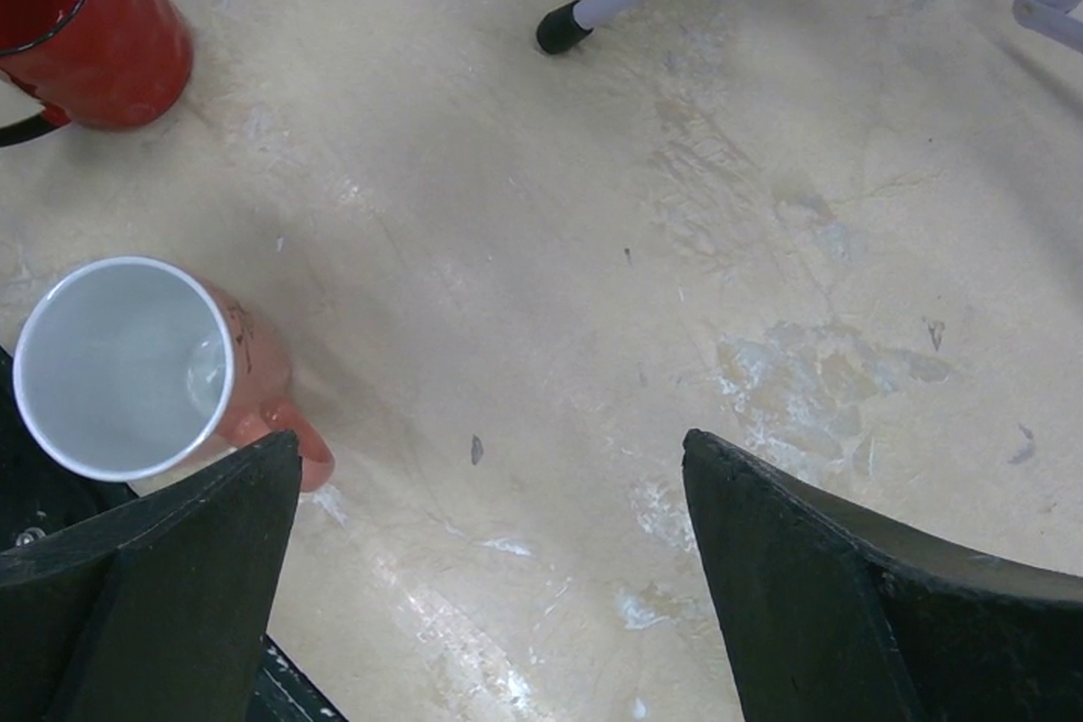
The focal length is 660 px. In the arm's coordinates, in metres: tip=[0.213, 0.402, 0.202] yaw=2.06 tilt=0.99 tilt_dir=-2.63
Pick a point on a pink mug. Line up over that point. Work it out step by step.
Pink mug: pixel (129, 373)
Where the gripper would land: (504, 482)
Offset right in the image ≈ -0.164 m
Offset up in the image ≈ 0.048 m
Image right, in the arm's axes = (cos(yaw), sin(yaw)) = (cos(2.06), sin(2.06)) = (-0.470, 0.883)
Image up, in the arm's axes = (-sin(yaw), cos(yaw)) = (-0.883, -0.470)
Move = offset right · image right + offset up · image up = -0.164 · (-0.470, 0.883) + 0.048 · (-0.883, -0.470) = (0.035, -0.167) m
Goal = tip + move = (0.213, 0.402) + (0.035, -0.167) = (0.248, 0.235) m
Length of the move = √(0.035² + (-0.167)²) = 0.171 m
Lined up already (within 0.02 m)? 0.171 ≥ 0.02, so no
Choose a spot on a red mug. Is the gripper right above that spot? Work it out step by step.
Red mug: pixel (67, 46)
Where the gripper would land: (504, 482)
Offset right in the image ≈ -0.178 m
Offset up in the image ≈ 0.179 m
Image right, in the arm's axes = (cos(yaw), sin(yaw)) = (cos(2.06), sin(2.06)) = (-0.470, 0.883)
Image up, in the arm's axes = (-sin(yaw), cos(yaw)) = (-0.883, -0.470)
Move = offset right · image right + offset up · image up = -0.178 · (-0.470, 0.883) + 0.179 · (-0.883, -0.470) = (-0.074, -0.241) m
Goal = tip + move = (0.213, 0.402) + (-0.074, -0.241) = (0.139, 0.161) m
Length of the move = √((-0.074)² + (-0.241)²) = 0.252 m
Lined up (within 0.02 m)? 0.252 ≥ 0.02, so no
